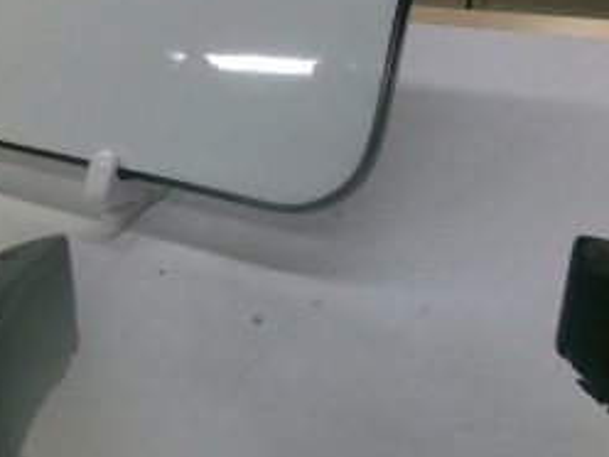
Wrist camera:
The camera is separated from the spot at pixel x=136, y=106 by 21.0 centimeters.
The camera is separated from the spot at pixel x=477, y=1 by 120.7 centimeters.
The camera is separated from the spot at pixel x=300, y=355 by 17.5 centimeters.
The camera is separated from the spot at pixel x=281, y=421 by 15.7 centimeters.
